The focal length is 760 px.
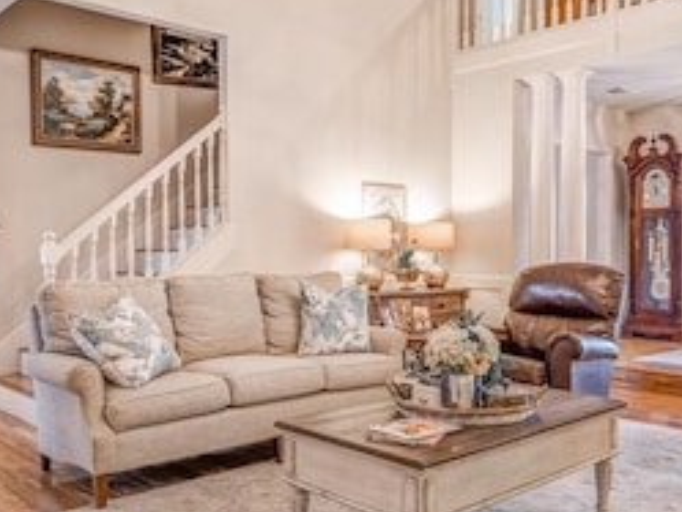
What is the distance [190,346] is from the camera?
4102mm

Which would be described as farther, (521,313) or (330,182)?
(330,182)

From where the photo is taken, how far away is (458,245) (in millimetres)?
7124

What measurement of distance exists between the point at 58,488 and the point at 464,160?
4737mm

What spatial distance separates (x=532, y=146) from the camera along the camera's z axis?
6.60 meters

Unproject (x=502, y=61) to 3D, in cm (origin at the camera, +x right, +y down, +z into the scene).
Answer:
(145, -173, 675)

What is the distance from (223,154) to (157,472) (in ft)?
8.42

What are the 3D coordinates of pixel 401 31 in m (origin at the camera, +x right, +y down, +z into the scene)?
(0.54, -2.00, 6.75)

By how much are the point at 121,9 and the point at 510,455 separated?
389cm

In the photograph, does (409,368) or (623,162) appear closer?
(409,368)

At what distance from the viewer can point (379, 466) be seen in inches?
93.8

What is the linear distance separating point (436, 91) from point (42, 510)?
16.5 feet

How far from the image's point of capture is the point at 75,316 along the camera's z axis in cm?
362

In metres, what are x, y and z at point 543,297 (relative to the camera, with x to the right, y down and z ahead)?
(1.37, 0.28, 5.09)

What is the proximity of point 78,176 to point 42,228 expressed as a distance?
0.49 metres

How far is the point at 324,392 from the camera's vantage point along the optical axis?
13.3ft

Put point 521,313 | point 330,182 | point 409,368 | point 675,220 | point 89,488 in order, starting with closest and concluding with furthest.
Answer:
point 409,368
point 89,488
point 521,313
point 330,182
point 675,220

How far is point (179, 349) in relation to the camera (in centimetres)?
409

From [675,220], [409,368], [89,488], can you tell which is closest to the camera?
[409,368]

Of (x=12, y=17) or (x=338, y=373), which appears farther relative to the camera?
(x=12, y=17)

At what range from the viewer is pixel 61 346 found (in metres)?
3.68

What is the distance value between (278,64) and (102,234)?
6.20 feet

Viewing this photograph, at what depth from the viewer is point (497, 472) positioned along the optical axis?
2.51 m
